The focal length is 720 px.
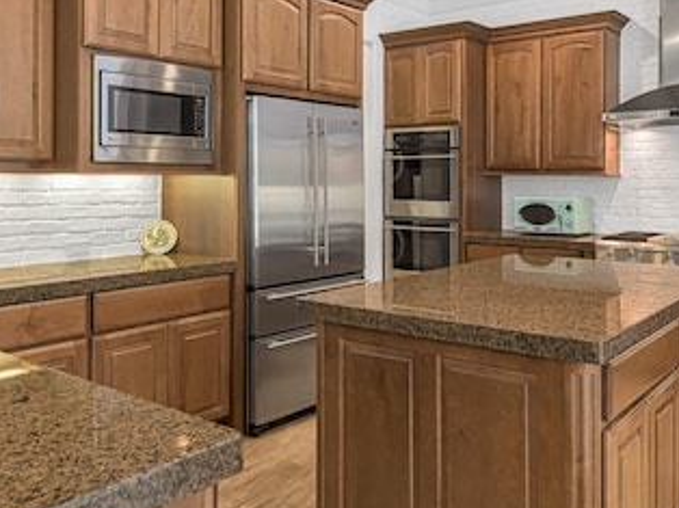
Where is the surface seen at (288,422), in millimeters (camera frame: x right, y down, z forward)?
(-273, 904, 4066)

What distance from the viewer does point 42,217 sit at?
358 cm

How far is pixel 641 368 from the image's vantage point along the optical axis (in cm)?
211

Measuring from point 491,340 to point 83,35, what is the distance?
2310mm

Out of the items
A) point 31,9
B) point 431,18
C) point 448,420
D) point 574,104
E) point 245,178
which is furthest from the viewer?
point 431,18

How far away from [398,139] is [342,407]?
11.1 ft

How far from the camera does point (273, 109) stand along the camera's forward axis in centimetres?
384

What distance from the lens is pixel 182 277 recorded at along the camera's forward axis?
11.5 feet

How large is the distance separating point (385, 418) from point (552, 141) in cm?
333

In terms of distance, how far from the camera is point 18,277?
3.14 meters

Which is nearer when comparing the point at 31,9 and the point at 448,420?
the point at 448,420

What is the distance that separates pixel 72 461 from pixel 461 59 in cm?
456

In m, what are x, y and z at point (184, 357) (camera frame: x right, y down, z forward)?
(-0.73, 0.48, 3.53)

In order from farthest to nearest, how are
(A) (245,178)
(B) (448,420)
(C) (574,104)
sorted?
(C) (574,104) → (A) (245,178) → (B) (448,420)

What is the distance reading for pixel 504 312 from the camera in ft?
7.02

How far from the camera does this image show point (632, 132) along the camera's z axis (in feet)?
16.5

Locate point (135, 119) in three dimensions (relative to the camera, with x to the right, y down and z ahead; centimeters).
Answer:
(-97, -64, 342)

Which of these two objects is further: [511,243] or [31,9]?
[511,243]

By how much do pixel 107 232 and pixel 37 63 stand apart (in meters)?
0.97

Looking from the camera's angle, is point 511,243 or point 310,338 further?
point 511,243

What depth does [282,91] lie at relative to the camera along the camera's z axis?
13.0 feet

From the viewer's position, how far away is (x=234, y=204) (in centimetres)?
372

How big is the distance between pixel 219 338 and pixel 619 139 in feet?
10.4
